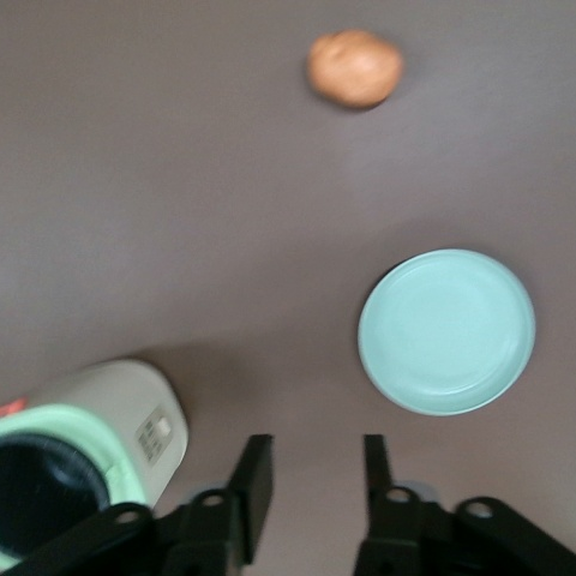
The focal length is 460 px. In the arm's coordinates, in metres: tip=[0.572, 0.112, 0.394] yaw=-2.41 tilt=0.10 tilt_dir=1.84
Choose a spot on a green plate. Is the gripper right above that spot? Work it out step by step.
Green plate: at (447, 329)
Spot straight below the gripper: (358, 260)
Error right in the image ≈ 0.104 m
Error up in the image ≈ -0.083 m
Image right, in the arm's axes = (cos(yaw), sin(yaw)) = (cos(-2.41), sin(-2.41)) = (-0.744, -0.668)
Image up, in the arm's axes = (-sin(yaw), cos(yaw)) = (0.668, -0.744)
Move = error right · image right + error up · image up = 0.104 · (-0.744, -0.668) + (-0.083) · (0.668, -0.744) = (-0.133, -0.008) m
New position = tip + move = (0.572, 0.112) + (-0.133, -0.008) = (0.439, 0.104) m
Length of the move = √((-0.133)² + (-0.008)²) = 0.133 m
Lined up (within 0.02 m)? 0.133 ≥ 0.02, so no
